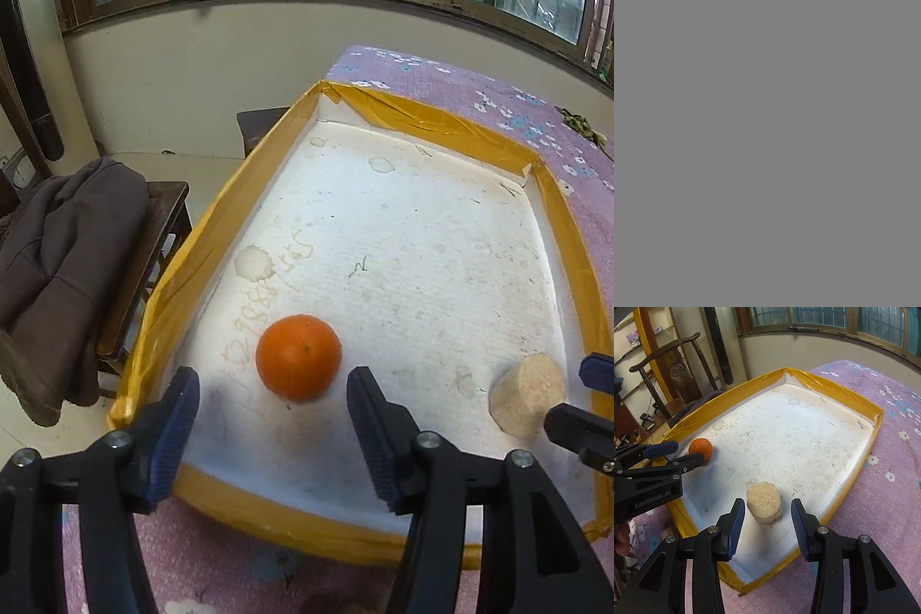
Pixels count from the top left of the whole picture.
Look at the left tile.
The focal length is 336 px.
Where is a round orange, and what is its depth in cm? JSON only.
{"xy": [299, 357], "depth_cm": 12.2}
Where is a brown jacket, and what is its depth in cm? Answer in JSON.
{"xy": [59, 266], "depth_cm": 47.6}
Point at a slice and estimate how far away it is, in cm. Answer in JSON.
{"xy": [528, 394], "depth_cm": 11.0}
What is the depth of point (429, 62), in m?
0.49
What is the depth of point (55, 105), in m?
1.19
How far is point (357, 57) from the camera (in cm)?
48.4
